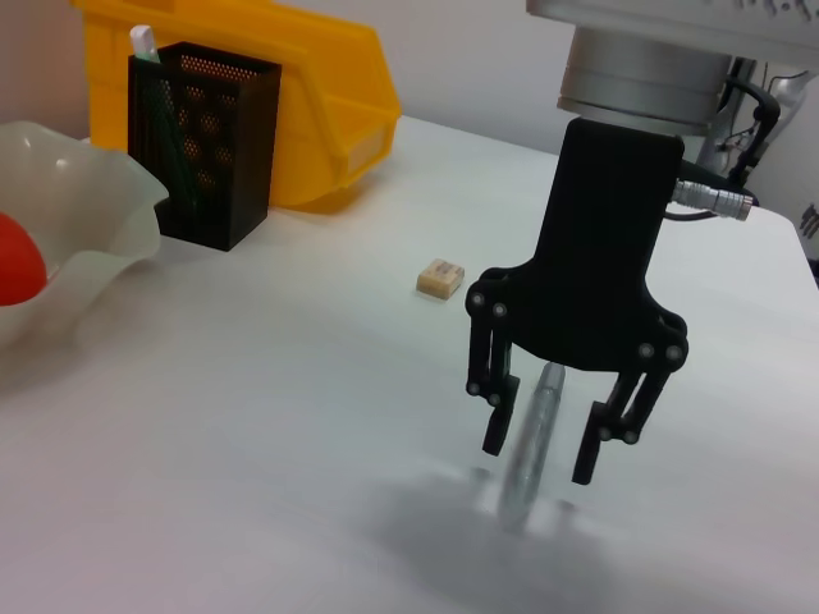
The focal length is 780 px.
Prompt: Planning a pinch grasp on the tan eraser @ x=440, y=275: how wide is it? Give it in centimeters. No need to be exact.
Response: About 3 centimeters.

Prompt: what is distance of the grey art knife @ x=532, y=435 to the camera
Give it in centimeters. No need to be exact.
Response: Somewhere near 38 centimeters.

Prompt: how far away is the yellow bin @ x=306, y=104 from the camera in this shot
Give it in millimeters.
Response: It's about 526 millimeters away.

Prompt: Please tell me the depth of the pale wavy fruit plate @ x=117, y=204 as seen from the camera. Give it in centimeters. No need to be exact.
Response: Maybe 45 centimeters.

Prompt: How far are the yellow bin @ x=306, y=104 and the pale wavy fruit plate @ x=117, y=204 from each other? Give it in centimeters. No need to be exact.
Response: roughly 15 centimeters

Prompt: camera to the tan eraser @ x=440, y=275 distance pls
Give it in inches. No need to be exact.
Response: I'd estimate 20 inches.

